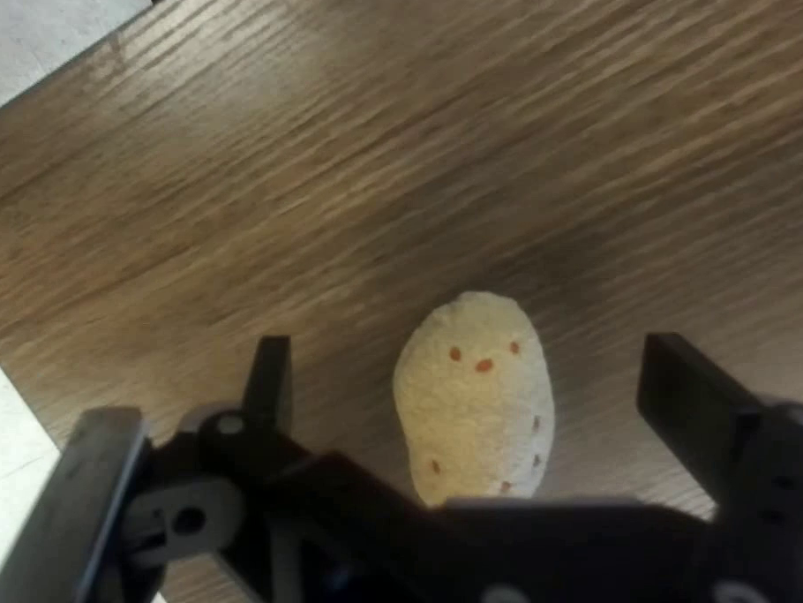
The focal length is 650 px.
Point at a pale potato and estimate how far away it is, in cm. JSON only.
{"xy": [475, 409], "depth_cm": 15.9}
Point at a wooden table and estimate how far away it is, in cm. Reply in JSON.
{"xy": [151, 258], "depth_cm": 19.2}
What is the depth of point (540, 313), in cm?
18.7
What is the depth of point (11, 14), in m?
0.876
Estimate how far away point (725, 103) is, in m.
0.169
